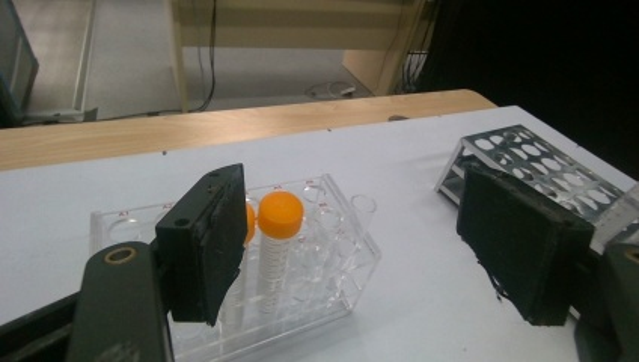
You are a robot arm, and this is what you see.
(1) Planning a pinch grasp on the orange cap seen at (281, 214): how wide is it? (Unit: cm) Number only.
Solution: 1.9
